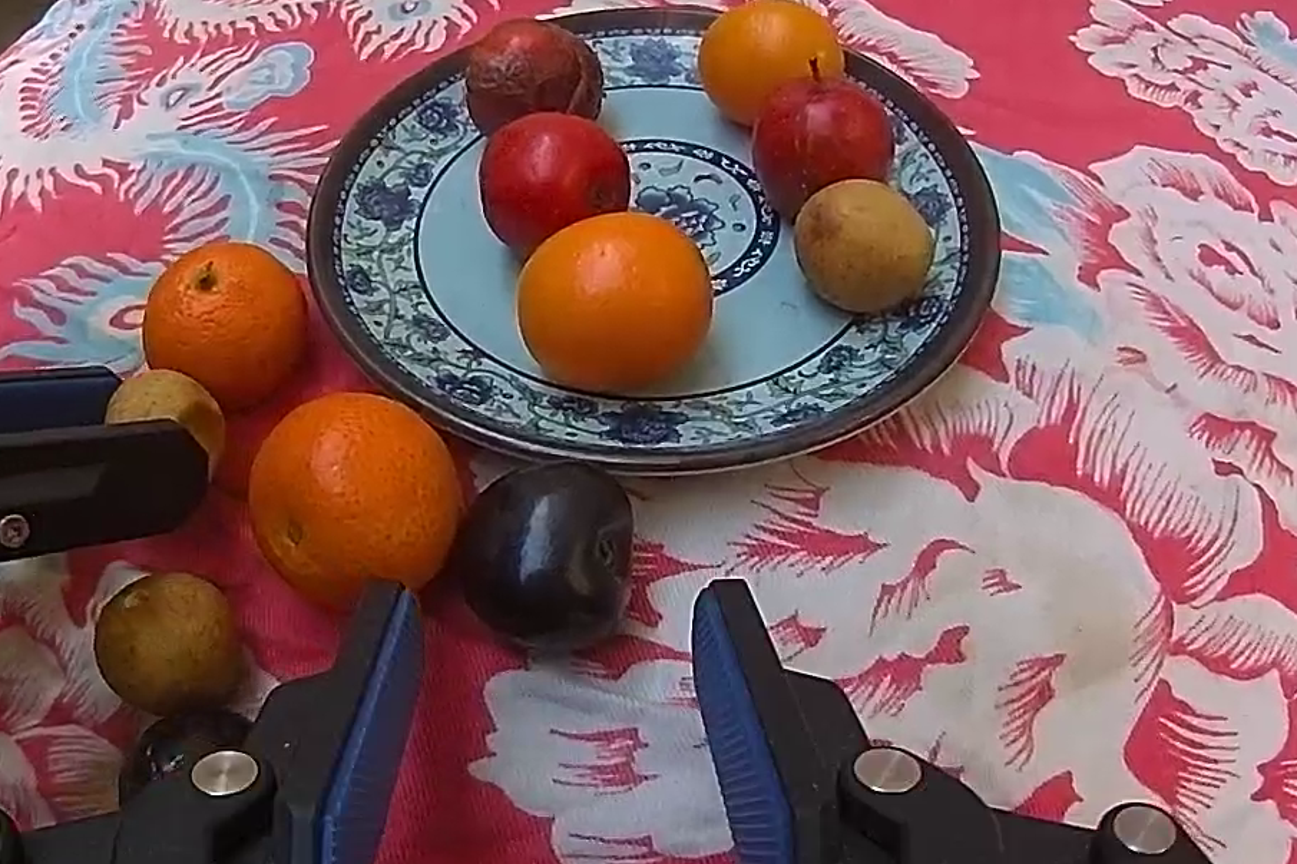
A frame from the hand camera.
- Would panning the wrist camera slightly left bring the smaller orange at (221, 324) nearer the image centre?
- yes
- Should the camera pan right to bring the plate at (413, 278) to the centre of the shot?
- no
